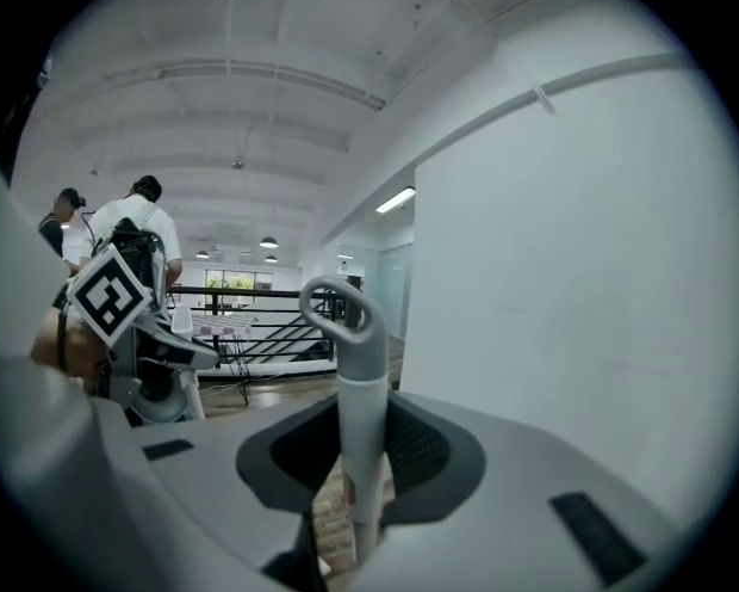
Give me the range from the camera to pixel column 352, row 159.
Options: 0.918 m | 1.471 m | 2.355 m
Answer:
2.355 m
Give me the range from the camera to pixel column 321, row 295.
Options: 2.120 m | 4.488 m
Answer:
2.120 m
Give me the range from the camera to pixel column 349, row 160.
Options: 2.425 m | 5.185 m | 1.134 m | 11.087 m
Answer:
2.425 m
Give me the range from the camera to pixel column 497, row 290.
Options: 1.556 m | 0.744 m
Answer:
0.744 m
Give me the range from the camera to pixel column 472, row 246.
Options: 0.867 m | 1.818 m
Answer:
0.867 m
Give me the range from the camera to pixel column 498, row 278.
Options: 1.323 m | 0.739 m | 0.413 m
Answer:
0.739 m
